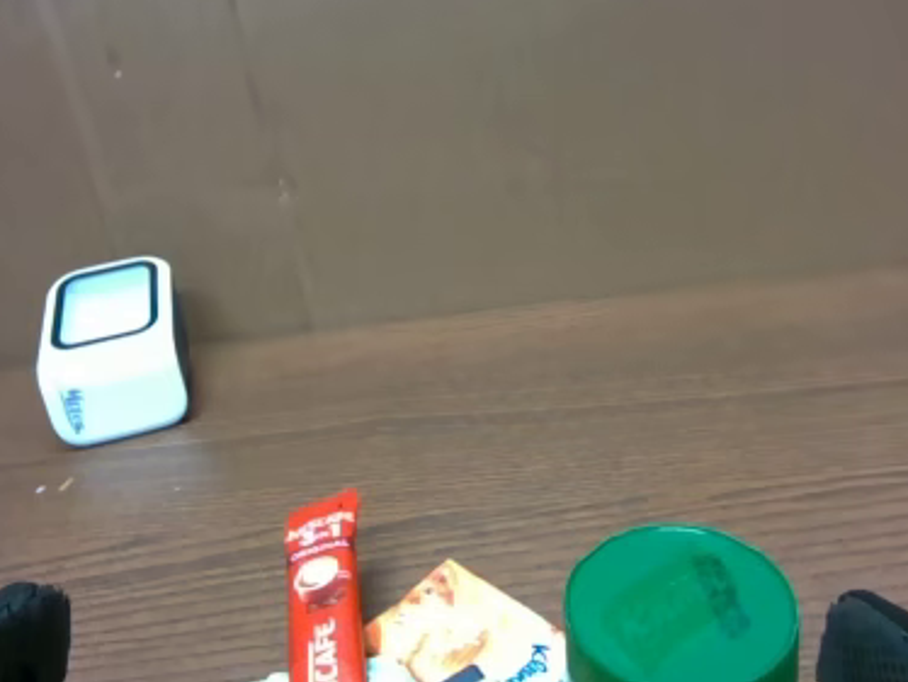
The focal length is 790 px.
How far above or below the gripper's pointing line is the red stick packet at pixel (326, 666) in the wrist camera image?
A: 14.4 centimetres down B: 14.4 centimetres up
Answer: A
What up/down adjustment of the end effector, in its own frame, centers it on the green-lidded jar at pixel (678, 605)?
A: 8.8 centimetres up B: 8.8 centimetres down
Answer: B
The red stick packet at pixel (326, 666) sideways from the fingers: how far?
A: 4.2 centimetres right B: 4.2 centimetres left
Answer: B
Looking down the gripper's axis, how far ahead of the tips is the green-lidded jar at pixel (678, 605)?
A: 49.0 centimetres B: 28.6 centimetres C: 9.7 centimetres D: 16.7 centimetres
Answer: C
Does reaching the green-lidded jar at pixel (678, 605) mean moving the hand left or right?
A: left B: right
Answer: B
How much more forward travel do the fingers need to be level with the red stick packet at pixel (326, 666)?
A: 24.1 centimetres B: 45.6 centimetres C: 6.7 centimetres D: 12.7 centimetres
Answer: D
